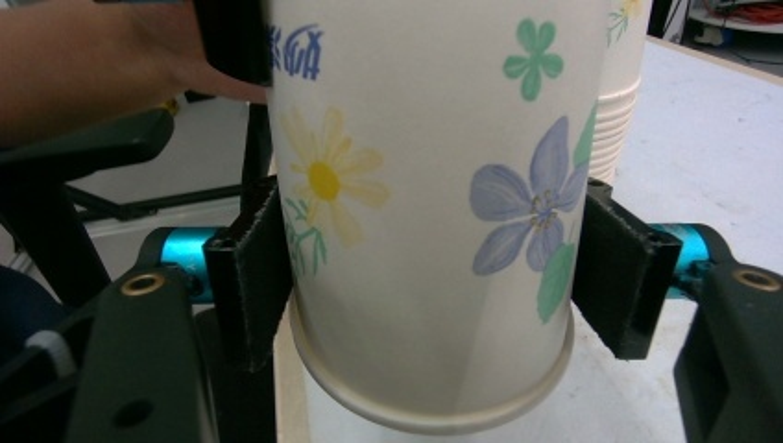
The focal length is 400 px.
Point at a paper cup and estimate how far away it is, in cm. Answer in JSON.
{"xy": [433, 95], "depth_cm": 6.0}
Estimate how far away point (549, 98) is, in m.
0.063
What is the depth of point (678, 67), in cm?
46.8
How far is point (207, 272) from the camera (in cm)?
7.6
